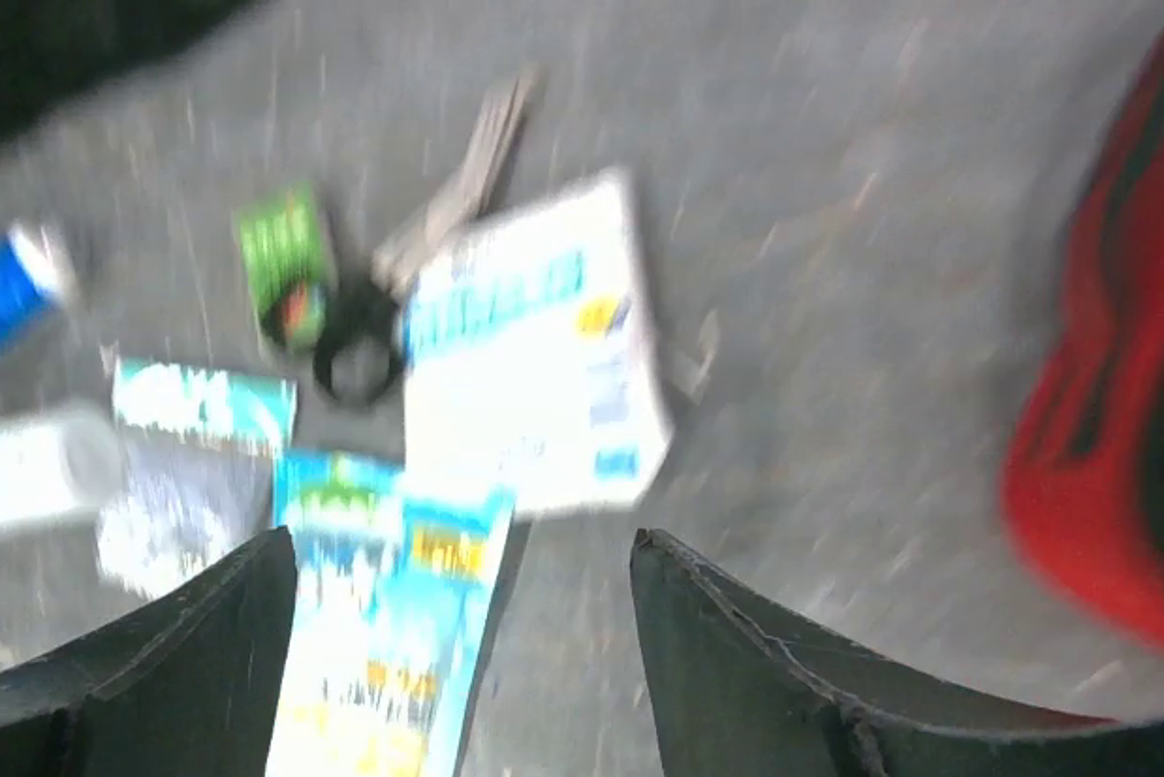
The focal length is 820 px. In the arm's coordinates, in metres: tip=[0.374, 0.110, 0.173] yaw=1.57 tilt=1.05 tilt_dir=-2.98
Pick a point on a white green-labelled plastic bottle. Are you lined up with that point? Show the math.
White green-labelled plastic bottle: pixel (27, 471)
Spot straight below the gripper: (581, 558)
Offset right in the image ≈ -0.208 m
Offset up in the image ≈ 0.033 m
Image right, in the arm's axes = (cos(yaw), sin(yaw)) = (cos(1.57), sin(1.57)) = (0.001, 1.000)
Image up, in the arm's axes = (-sin(yaw), cos(yaw)) = (-1.000, 0.001)
Move = offset right × image right + offset up × image up = -0.208 × (0.001, 1.000) + 0.033 × (-1.000, 0.001) = (-0.033, -0.208) m
Target = tip + move = (0.374, 0.110) + (-0.033, -0.208) = (0.341, -0.098) m
Length of the move = √((-0.033)² + (-0.208)²) = 0.211 m
Lined up (within 0.02 m)? 0.211 ≥ 0.02, so no
